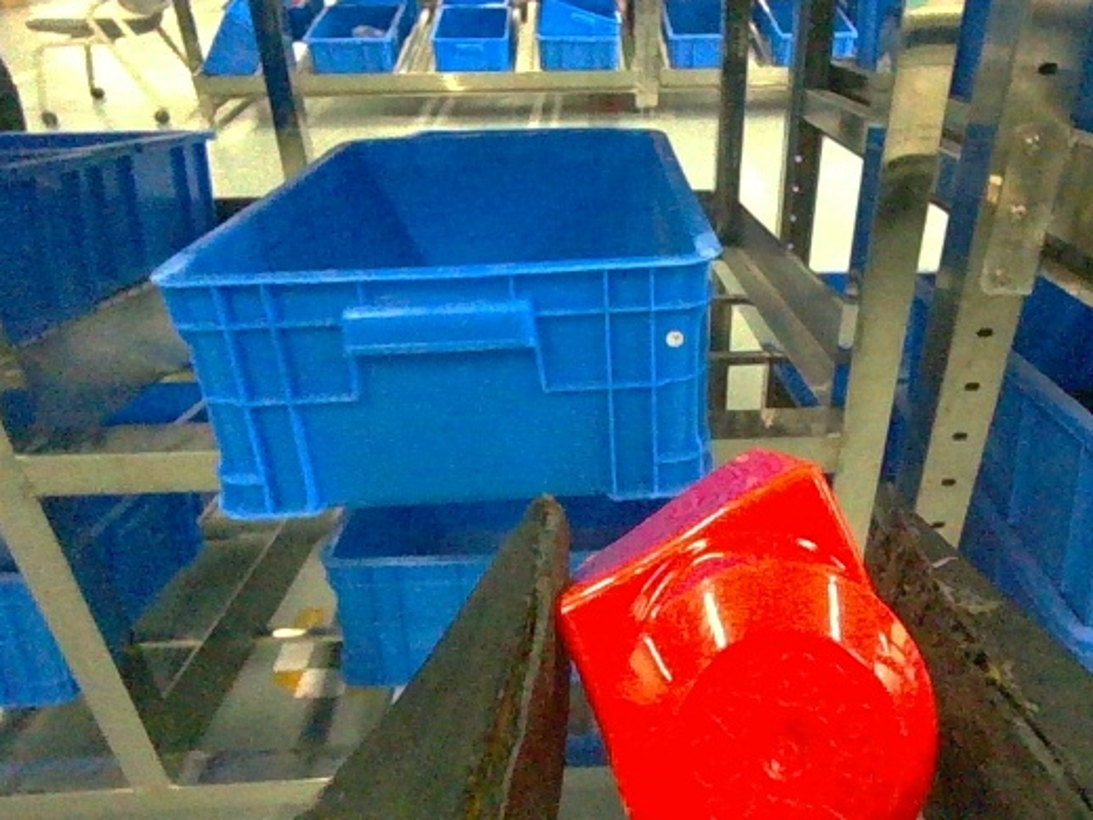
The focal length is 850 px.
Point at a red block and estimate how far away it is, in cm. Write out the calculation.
Position in the image: (757, 688)
Opposite edges: (599, 723), (890, 613)
Apparent span = sqrt((890 - 599)^2 + (723 - 613)^2) = 311 px
Physical span: about 2.7 cm
Depth = focal length * physical span / apparent span = 850 * 2.7 / 311 = 7.4 cm
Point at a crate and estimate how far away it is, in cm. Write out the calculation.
Position in the image: (436, 293)
Opposite edges: (182, 332), (707, 307)
Apparent span = sqrt((707 - 182)^2 + (332 - 307)^2) = 526 px
Physical span: about 30.4 cm
Depth = focal length * physical span / apparent span = 850 * 30.4 / 526 = 49.1 cm
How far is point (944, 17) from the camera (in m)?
0.508
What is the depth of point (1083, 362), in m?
0.989
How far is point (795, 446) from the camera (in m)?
0.660
